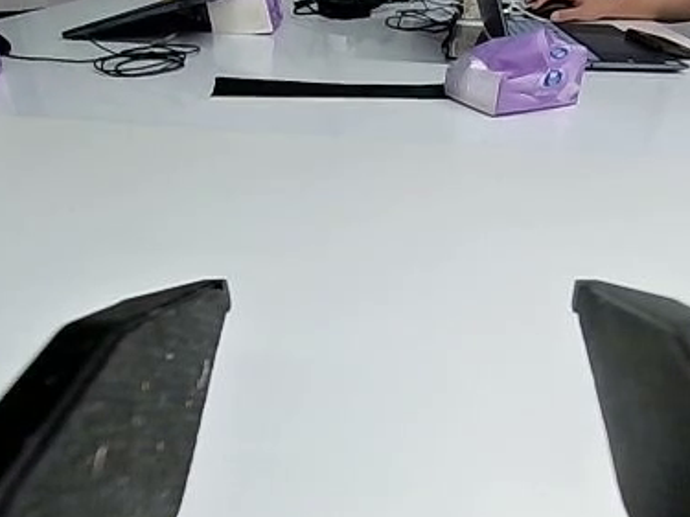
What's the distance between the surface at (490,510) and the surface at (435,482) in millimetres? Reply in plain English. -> Just about 21 mm.
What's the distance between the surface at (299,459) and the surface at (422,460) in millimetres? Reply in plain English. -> Just about 45 mm.
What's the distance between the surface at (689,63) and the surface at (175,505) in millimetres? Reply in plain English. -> Just about 998 mm.
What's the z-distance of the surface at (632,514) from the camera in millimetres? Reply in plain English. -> 72 mm, roughly.
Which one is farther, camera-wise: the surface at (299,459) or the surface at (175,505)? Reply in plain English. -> The surface at (299,459) lies farther out.
